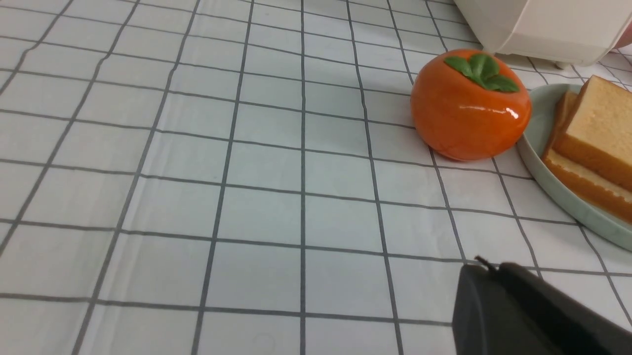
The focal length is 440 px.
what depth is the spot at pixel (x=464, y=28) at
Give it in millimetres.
458 millimetres
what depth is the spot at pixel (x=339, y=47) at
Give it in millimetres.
391 millimetres
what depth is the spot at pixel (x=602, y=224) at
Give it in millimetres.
285 millimetres
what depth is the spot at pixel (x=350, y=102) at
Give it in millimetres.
338 millimetres
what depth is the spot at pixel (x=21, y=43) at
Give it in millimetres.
297 millimetres
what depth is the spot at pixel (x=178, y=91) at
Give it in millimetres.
300 millimetres
